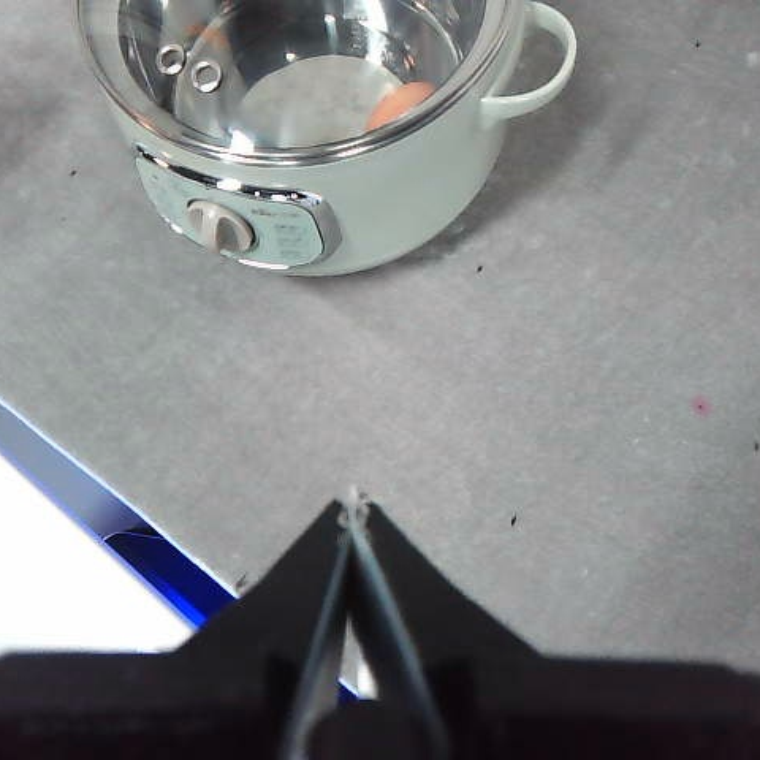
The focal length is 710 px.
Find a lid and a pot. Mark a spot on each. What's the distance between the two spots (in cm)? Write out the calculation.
Lid: pixel (249, 79), depth ≈ 50.3 cm
Pot: pixel (303, 173), depth ≈ 35.7 cm
Offset in the image plane ≈ 11.8 cm
Depth offset = 50.3 − 35.7 = 14.6 cm
Straight-line distance = √(offset in the image plane² + depth offset²) = √(11.8² + 14.6²) = 18.8 cm
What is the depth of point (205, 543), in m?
0.423
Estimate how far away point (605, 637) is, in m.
0.390
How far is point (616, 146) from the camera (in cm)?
49.2
